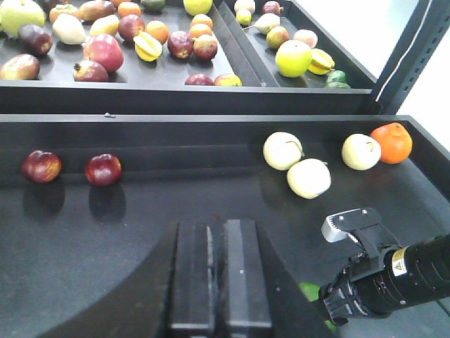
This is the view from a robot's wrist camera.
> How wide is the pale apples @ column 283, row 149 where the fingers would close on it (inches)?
I'd say 3.1 inches.
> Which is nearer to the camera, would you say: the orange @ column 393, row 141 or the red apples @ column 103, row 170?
The red apples is nearer the lens.
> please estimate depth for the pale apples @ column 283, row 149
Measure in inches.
Looks like 28.0 inches.
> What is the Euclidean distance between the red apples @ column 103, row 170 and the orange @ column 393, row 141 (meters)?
Roughly 0.623 meters.
